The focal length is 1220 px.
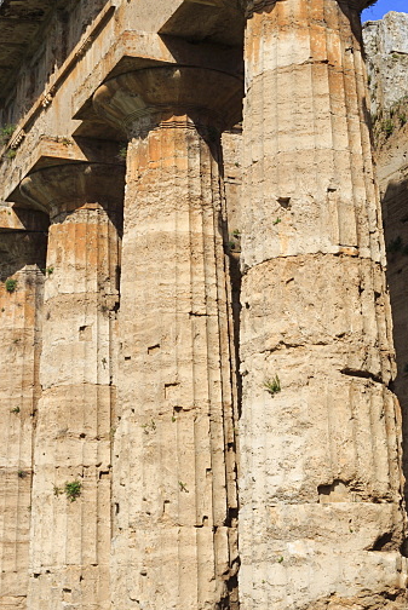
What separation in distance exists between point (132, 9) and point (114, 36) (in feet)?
1.72

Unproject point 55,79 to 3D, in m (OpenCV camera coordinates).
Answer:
(-2.46, -3.73, 20.07)

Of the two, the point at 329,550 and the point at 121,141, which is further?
the point at 121,141

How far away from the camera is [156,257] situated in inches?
621

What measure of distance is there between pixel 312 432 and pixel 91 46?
9068mm

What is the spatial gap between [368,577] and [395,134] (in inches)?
362

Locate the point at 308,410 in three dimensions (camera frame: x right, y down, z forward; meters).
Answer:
(0.99, 1.01, 11.65)

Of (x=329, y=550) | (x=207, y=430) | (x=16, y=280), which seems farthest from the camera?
(x=16, y=280)

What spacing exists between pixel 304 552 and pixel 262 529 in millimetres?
550

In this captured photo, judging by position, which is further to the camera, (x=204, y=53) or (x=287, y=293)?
(x=204, y=53)

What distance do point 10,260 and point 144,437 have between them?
8884mm

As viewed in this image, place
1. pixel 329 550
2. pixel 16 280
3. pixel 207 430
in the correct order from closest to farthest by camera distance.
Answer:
pixel 329 550 → pixel 207 430 → pixel 16 280

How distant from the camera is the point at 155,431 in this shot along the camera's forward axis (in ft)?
49.2

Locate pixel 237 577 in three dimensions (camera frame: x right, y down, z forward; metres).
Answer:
(0.40, 3.19, 14.45)

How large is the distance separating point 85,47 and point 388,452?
375 inches

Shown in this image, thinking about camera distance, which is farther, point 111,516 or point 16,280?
point 16,280

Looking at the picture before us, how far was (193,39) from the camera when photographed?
16.1 m

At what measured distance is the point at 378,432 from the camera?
462 inches

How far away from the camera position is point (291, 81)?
503 inches

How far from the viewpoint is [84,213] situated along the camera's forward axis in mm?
19753

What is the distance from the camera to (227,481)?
14.8 meters

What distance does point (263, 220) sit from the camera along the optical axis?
41.2 feet

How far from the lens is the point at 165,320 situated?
50.6 feet
